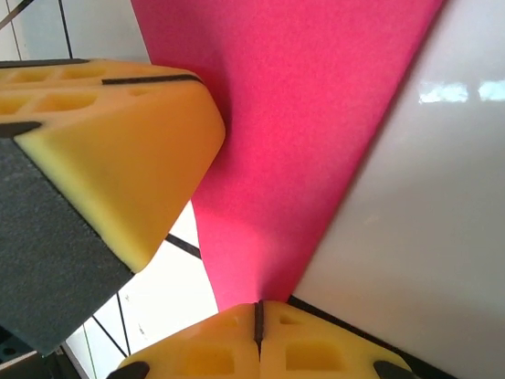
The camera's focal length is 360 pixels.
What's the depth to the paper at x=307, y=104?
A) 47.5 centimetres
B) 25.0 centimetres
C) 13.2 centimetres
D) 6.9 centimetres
D)
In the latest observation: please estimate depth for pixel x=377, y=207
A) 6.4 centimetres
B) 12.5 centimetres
A)
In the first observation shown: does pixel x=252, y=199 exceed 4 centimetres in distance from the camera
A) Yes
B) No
A)
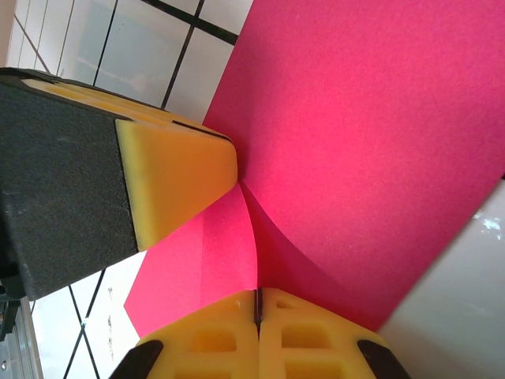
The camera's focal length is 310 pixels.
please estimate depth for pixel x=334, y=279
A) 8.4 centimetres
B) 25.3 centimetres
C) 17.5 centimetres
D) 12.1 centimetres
A)
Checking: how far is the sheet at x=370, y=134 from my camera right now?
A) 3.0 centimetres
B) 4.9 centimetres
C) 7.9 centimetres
C)
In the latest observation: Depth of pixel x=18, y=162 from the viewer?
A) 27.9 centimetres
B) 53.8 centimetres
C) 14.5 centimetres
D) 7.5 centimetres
D)
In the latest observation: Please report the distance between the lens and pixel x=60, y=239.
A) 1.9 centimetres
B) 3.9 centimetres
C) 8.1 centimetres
C)
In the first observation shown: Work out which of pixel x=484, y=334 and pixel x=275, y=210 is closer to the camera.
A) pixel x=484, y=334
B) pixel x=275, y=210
A)
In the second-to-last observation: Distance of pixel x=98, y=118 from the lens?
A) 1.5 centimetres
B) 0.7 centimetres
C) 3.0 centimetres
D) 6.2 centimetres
D)
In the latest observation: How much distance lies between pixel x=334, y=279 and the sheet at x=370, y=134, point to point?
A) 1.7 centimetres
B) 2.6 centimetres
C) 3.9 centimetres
C)
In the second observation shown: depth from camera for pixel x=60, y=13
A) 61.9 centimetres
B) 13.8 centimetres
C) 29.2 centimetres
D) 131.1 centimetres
C)
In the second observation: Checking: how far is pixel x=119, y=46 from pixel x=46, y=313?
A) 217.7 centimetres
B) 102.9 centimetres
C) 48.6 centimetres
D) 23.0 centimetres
D)
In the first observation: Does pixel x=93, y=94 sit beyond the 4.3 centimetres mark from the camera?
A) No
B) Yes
B)
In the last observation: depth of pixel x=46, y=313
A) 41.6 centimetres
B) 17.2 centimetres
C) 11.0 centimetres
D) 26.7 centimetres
D)
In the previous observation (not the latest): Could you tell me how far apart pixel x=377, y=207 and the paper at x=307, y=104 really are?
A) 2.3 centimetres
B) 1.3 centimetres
A)
